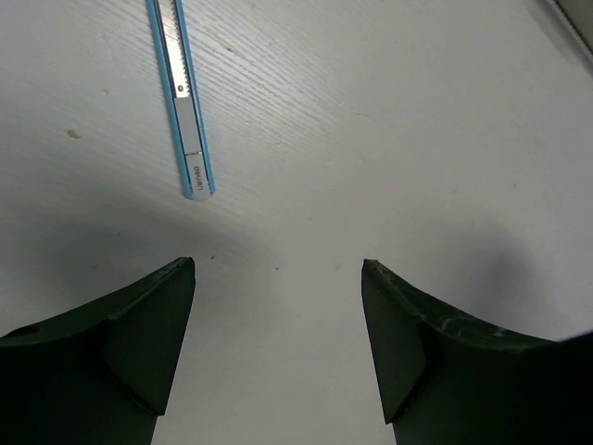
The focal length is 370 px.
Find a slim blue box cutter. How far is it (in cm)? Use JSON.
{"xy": [180, 55], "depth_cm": 20.2}
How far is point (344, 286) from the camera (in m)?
0.296
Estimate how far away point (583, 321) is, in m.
0.441
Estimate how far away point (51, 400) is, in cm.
6.4
